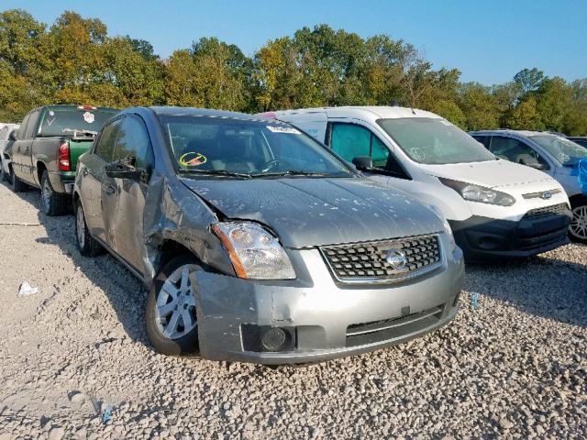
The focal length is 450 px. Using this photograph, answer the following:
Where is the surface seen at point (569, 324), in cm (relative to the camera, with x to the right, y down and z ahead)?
(223, 84, 366)

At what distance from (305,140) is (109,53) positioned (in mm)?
41489

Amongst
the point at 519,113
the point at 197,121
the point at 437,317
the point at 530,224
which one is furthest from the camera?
the point at 519,113

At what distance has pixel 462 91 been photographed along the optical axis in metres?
57.0

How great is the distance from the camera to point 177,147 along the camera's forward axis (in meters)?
3.38

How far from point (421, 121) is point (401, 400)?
4314 mm

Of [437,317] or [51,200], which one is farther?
[51,200]

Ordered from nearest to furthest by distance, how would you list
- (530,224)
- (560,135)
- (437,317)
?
1. (437,317)
2. (530,224)
3. (560,135)

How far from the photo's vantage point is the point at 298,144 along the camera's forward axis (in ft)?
13.4

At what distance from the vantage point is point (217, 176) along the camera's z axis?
10.5 feet

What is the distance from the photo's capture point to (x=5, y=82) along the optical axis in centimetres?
3481

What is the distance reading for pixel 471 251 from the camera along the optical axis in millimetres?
4793

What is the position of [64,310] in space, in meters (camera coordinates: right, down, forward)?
(-1.84, 0.73, 3.64)

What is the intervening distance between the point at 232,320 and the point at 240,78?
48523 mm

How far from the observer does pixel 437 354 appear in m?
3.09

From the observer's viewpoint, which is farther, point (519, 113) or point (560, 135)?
point (519, 113)

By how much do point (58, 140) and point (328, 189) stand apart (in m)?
5.26

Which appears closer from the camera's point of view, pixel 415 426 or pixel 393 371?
pixel 415 426

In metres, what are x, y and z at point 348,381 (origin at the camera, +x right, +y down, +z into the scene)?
(0.34, 0.98, 2.74)

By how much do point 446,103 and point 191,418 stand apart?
1817 inches

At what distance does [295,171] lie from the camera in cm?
360

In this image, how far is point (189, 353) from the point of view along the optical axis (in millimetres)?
2711

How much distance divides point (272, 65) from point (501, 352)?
46507 millimetres
